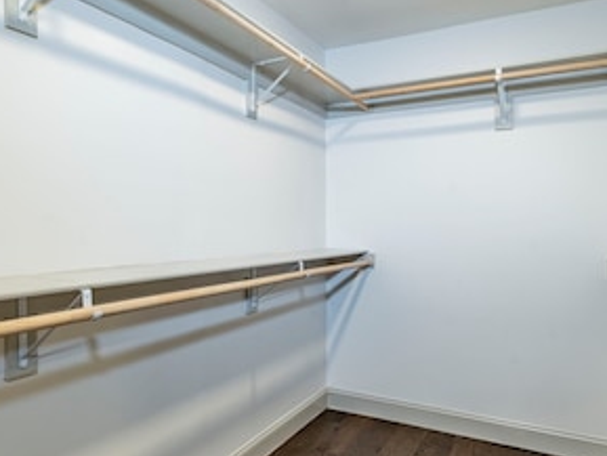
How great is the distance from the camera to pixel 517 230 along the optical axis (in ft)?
8.83

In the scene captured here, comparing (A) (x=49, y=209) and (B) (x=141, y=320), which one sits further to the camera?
(B) (x=141, y=320)

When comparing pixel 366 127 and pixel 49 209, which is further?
pixel 366 127

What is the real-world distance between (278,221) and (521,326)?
146 centimetres

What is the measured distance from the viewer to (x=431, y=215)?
290cm

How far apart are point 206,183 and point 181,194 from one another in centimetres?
18

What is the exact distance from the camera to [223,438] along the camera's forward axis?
2.12 meters

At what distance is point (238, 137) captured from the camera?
2.33 m

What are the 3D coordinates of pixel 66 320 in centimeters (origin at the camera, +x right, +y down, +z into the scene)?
(-58, 23, 110)

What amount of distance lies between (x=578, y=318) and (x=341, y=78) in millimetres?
1949

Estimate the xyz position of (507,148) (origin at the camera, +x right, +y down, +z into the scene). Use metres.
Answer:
(1.10, -0.42, 2.73)

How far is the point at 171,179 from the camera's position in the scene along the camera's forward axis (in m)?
1.89

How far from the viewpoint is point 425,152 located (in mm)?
2921

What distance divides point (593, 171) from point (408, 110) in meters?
1.03

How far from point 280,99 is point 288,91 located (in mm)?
91

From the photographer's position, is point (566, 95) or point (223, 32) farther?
point (566, 95)

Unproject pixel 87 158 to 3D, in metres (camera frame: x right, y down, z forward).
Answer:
(-0.72, -0.22, 1.54)

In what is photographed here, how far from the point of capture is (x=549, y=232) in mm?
2628

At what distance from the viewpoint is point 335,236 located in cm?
316

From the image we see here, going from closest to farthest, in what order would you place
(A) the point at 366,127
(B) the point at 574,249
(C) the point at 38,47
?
(C) the point at 38,47
(B) the point at 574,249
(A) the point at 366,127

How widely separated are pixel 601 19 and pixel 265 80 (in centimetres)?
171

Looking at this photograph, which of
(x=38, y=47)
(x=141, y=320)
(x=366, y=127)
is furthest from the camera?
(x=366, y=127)

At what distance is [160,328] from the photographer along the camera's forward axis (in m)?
1.79
